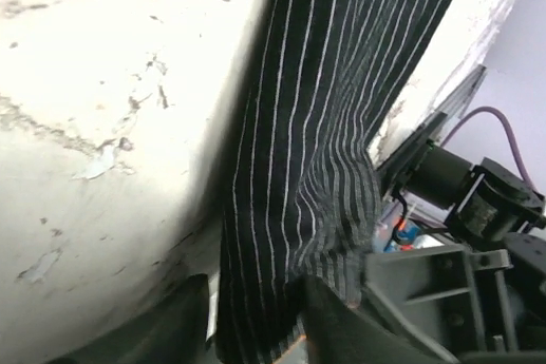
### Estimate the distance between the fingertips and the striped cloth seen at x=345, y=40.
0.085m

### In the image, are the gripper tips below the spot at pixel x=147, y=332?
no

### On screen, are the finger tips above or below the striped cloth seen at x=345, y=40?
below

